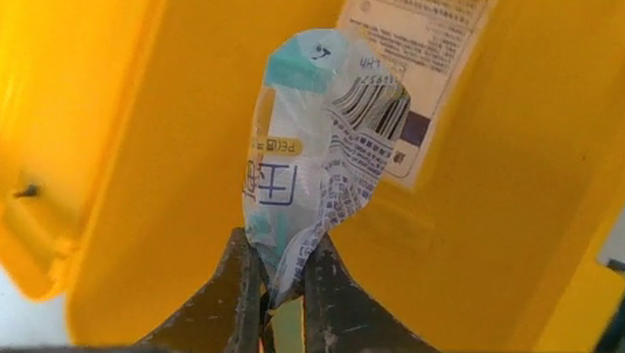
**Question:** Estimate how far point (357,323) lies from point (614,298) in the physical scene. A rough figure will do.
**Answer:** 89 millimetres

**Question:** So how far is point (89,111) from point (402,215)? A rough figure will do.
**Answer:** 156 millimetres

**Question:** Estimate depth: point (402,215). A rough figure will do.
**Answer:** 291 millimetres

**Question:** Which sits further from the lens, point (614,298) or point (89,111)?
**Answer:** Point (89,111)

